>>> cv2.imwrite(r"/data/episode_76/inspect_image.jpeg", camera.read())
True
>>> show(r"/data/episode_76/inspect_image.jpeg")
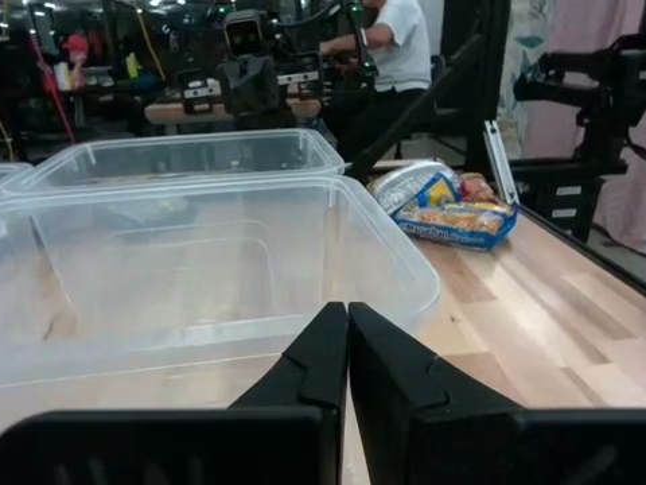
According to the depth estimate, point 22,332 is 29.4 cm from the camera.
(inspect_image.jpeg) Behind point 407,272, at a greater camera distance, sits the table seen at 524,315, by 24.6 cm.
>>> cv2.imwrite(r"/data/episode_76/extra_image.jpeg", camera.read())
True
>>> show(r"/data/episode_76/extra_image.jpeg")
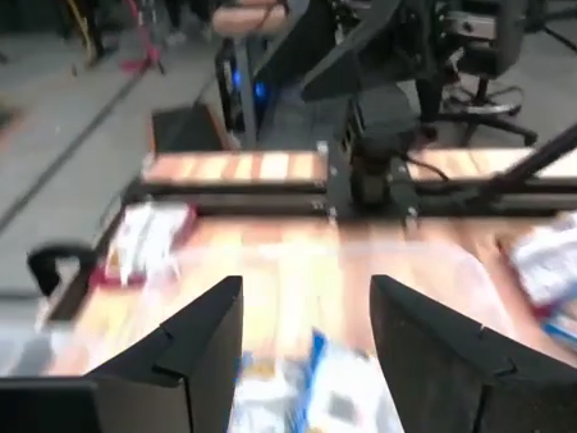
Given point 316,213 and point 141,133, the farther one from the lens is point 141,133.
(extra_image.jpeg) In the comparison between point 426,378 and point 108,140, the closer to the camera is point 426,378.
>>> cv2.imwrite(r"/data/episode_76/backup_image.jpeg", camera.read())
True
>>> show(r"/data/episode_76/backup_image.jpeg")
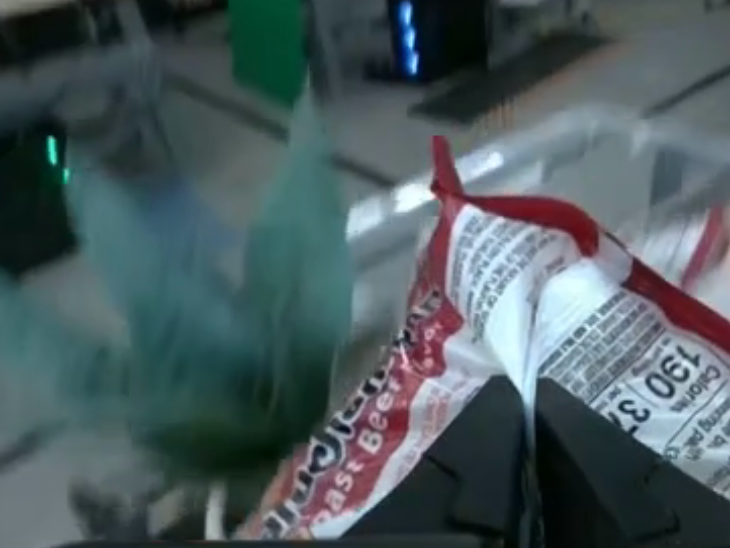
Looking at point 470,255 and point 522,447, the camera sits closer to point 522,447.
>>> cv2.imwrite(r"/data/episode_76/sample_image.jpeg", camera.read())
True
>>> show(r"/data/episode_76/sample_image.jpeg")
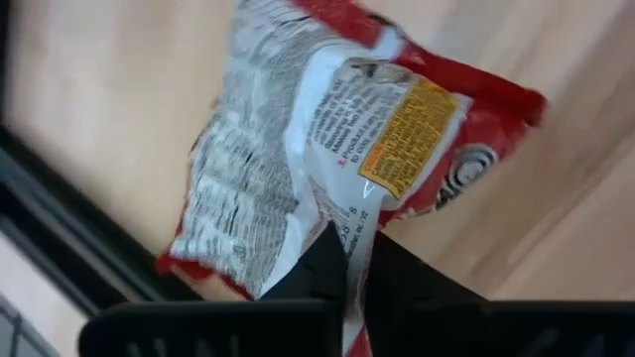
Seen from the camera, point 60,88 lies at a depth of 23.7 cm.
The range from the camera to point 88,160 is 23.9 cm.
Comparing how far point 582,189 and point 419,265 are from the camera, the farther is point 582,189.
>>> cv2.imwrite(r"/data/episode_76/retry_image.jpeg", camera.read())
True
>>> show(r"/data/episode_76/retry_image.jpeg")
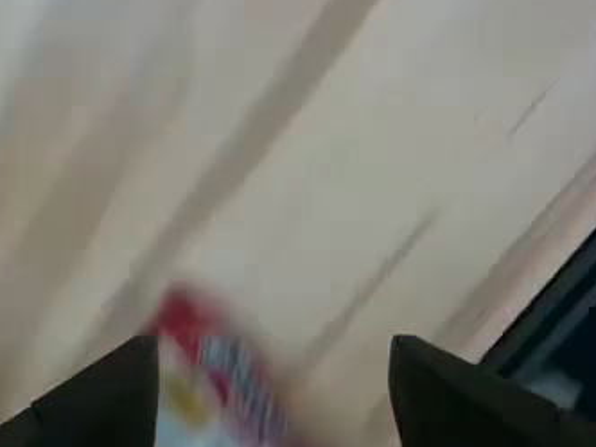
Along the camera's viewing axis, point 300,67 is 28.0 cm out.
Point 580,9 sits 30.5 cm from the camera.
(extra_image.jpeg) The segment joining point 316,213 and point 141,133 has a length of 239.2 cm.
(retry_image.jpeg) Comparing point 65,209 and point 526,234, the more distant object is point 526,234.
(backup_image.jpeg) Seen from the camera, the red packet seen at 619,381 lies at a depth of 10.4 cm.
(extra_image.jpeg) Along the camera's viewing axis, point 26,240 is 186.0 cm out.
